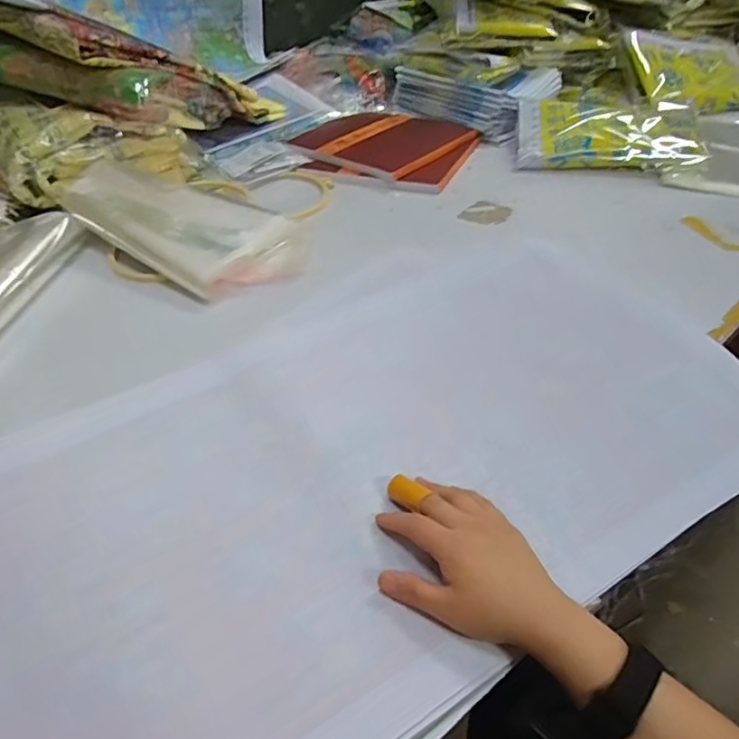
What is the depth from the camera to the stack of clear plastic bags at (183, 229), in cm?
84.7
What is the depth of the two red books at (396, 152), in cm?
109.4
